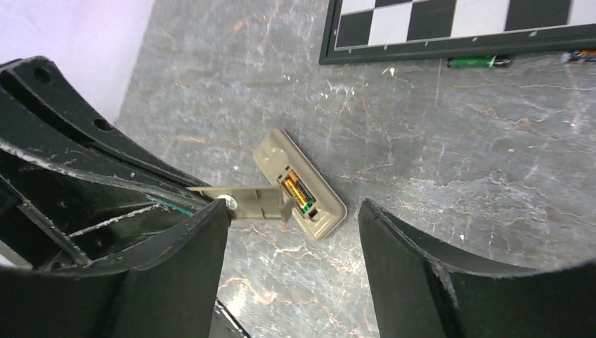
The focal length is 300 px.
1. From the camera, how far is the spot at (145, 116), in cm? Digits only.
54.6
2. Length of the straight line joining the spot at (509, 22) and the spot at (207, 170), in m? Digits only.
0.367
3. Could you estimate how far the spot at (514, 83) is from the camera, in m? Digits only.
0.230
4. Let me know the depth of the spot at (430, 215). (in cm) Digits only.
25.5
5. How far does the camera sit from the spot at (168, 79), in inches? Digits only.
20.3
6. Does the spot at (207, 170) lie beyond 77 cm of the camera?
no
